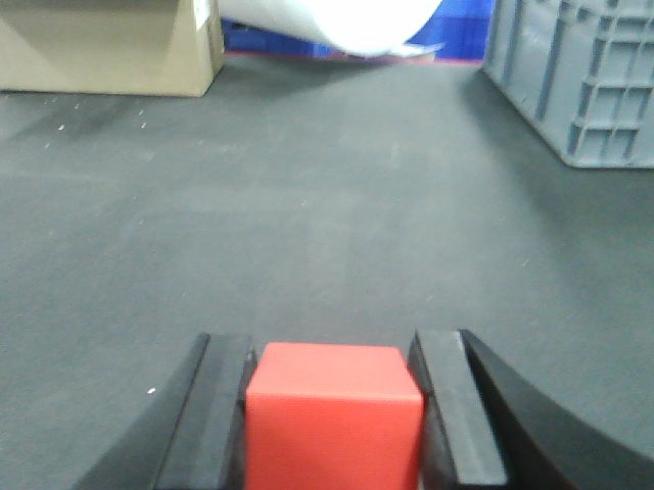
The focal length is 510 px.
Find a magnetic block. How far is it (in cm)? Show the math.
Location: (334, 410)
Endpoints: (246, 416), (422, 416)
Apparent size = 422 - 246 = 176 px
Real size: about 3.1 cm
Depth = focal length * real size / apparent size = 510 * 3.1 / 176 = 9.0 cm
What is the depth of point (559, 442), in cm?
7.0
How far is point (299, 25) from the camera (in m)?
1.070
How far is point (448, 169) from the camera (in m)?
0.779
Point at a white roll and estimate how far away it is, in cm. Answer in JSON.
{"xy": [362, 28], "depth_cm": 110.8}
